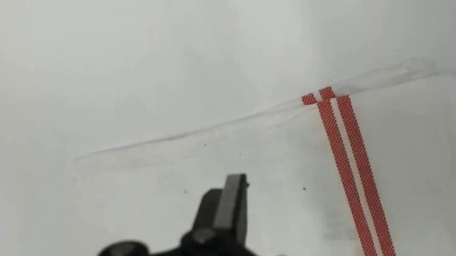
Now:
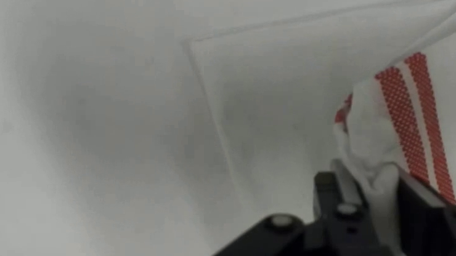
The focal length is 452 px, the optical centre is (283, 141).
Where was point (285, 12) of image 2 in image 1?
[194, 104]
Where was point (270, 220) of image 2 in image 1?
on the gripper
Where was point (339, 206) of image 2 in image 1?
on the gripper
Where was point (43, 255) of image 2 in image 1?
out of view
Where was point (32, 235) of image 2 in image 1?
out of view
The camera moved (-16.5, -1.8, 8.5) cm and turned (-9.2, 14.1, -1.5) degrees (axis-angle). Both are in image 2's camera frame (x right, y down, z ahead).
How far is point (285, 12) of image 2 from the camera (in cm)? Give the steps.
In image 1: (194, 104)
Lens distortion: small
With the camera's turn undone = (194, 104) rotated by (9.2, -14.1, 1.5) degrees = (67, 18)
Parallax in x = 67 − 285 = -218 px
Pixels from centre = 67 − 283 = -216 px
Depth = (focal length × move right − pixels from centre × move ahead) / parallax = (452 × (-16.5) − (-216) × 8.5) / (-218) = (-7458 − (-1836)) / (-218) = -5622 / (-218) = 25.8 cm
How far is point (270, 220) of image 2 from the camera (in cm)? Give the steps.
In image 1: it moves with the camera, so can't triangulate
Depth ≈ 12.3 cm
